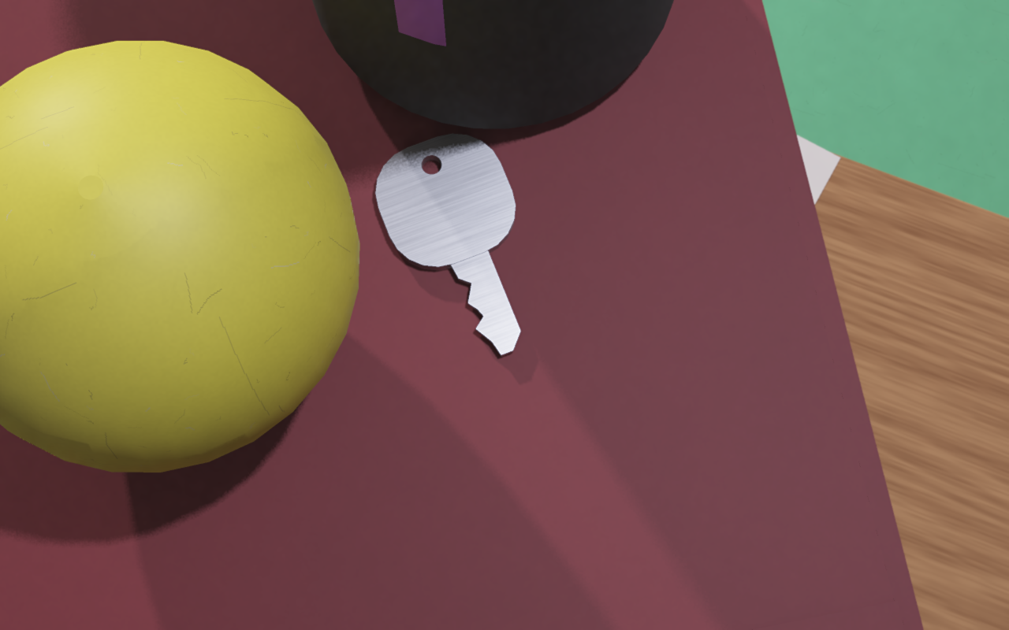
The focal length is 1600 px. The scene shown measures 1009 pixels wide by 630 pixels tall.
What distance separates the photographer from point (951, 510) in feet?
2.881

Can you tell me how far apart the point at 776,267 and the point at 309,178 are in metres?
0.101

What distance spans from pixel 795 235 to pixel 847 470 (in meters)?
0.047

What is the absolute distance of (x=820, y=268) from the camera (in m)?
0.310

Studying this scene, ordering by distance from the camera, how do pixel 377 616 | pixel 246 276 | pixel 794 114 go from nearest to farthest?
pixel 246 276 < pixel 377 616 < pixel 794 114

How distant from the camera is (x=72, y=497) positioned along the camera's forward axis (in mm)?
299

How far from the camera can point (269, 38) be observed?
322 mm

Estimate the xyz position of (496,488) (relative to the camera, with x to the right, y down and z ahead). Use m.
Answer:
(-0.002, 0.033, 0.299)

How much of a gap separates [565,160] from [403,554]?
0.083 meters

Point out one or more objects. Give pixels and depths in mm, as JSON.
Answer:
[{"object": "key", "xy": [454, 221], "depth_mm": 309}]

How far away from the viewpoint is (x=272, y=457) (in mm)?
300

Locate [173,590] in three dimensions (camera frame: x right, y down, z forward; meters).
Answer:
(-0.061, 0.051, 0.294)

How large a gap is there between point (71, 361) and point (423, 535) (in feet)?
0.273

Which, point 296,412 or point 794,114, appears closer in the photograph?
point 296,412

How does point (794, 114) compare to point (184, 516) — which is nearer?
point (184, 516)

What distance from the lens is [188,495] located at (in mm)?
299

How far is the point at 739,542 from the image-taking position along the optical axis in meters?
0.297

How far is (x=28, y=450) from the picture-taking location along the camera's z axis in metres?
0.301
